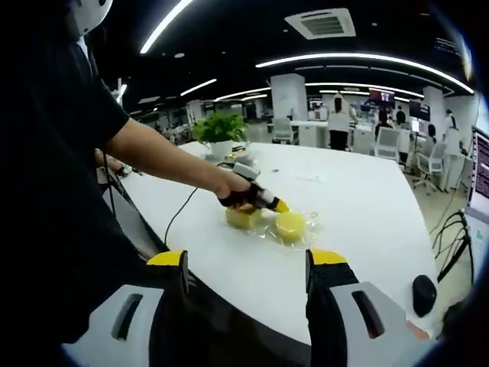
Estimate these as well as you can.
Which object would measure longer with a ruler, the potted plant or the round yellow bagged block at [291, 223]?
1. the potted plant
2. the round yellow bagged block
1
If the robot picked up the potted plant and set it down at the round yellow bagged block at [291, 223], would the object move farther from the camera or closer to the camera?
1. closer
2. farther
1
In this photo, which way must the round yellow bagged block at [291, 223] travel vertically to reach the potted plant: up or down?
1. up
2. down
1
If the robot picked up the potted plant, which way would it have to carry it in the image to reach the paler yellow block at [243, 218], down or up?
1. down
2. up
1
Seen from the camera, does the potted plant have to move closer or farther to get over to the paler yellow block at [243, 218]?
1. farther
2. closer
2
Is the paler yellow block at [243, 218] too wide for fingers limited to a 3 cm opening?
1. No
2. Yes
2
